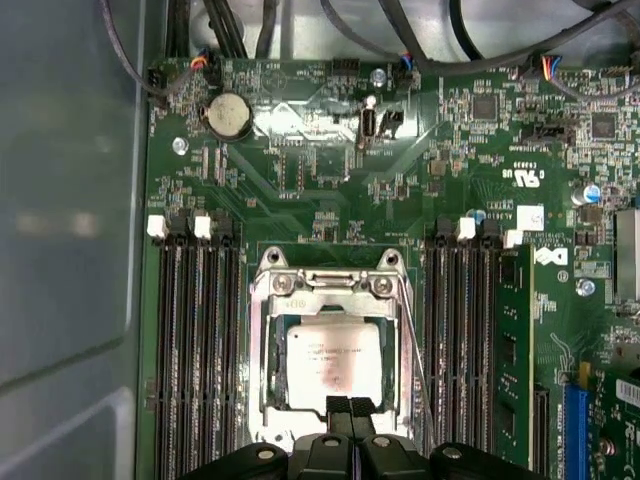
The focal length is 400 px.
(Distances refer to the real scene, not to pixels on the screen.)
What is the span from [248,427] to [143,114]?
0.511ft

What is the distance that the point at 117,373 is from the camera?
0.561 feet

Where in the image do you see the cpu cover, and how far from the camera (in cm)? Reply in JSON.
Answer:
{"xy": [330, 303], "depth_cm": 18.0}

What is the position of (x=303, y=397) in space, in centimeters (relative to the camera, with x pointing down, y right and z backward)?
(6.8, -0.7, -17.8)

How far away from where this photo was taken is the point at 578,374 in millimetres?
185

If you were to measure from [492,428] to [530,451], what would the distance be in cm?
2.9

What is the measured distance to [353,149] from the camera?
190mm

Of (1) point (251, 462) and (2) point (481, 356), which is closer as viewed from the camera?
(1) point (251, 462)

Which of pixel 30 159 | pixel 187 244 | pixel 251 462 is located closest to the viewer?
pixel 251 462

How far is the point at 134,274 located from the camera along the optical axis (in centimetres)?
18.2

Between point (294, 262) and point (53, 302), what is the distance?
0.097m

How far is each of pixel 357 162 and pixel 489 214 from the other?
6.8 cm

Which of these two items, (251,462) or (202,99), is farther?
(202,99)

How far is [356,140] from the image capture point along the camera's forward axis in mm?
190

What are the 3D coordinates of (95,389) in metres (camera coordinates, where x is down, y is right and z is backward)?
(0.057, -0.088, -0.155)

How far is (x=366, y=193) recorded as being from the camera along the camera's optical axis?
0.189 metres

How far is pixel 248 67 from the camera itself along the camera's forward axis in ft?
0.627

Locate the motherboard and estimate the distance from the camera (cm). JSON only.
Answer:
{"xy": [330, 191], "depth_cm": 18.9}

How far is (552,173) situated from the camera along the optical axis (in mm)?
189
